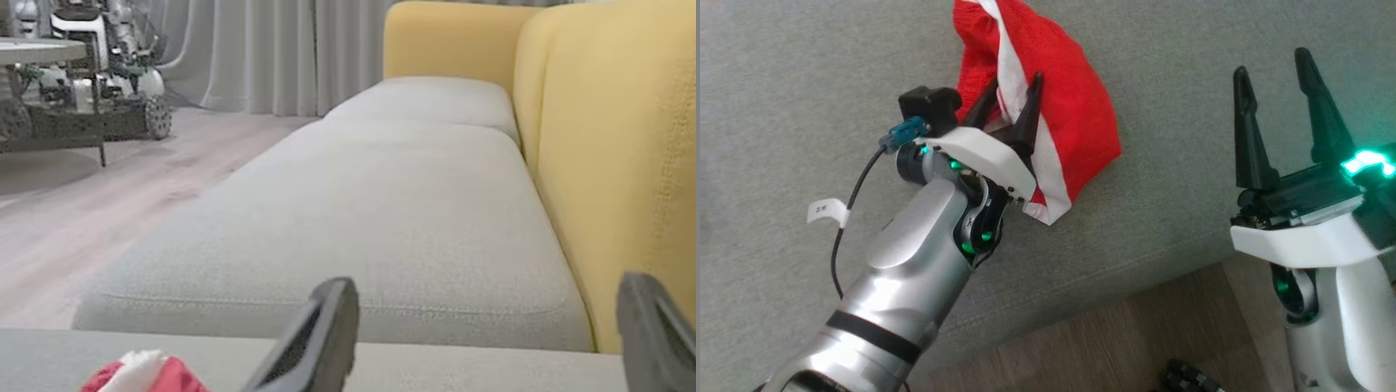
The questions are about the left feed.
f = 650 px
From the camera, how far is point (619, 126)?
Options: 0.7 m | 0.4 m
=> 0.7 m
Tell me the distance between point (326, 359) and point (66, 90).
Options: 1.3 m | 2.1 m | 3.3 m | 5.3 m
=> 3.3 m
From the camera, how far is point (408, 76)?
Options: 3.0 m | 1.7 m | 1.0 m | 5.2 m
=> 3.0 m
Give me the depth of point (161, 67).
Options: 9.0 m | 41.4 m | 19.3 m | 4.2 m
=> 4.2 m
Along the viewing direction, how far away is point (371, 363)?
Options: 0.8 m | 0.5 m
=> 0.5 m
